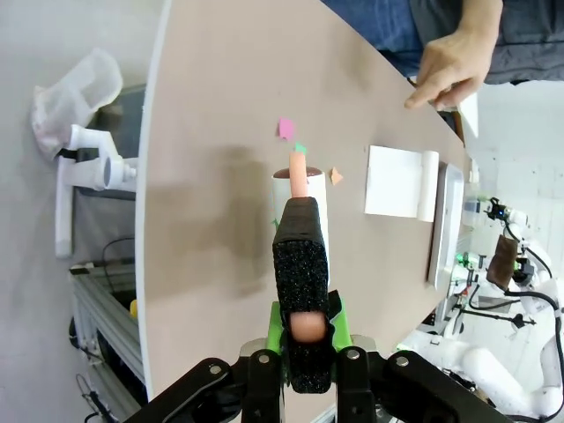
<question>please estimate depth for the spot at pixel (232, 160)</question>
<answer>0.270 metres.</answer>
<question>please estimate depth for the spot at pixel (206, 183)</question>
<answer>0.252 metres.</answer>
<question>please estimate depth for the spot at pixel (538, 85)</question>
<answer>2.612 metres.</answer>
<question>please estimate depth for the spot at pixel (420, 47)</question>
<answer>0.632 metres.</answer>
